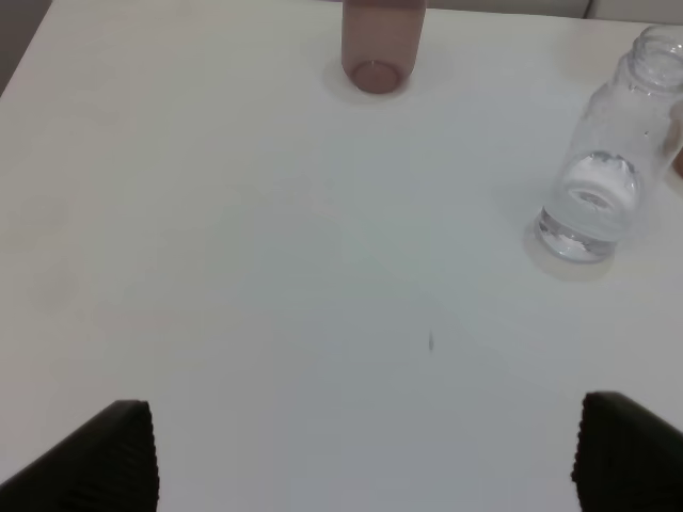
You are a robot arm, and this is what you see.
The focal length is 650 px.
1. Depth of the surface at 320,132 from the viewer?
525 mm, roughly.
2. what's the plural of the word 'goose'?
geese
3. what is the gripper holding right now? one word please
nothing
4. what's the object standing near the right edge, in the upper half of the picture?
it's a clear, see-through bottle with no cap on.
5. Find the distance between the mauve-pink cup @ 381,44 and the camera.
I'd say 521 mm.
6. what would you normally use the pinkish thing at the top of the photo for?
holding a drink
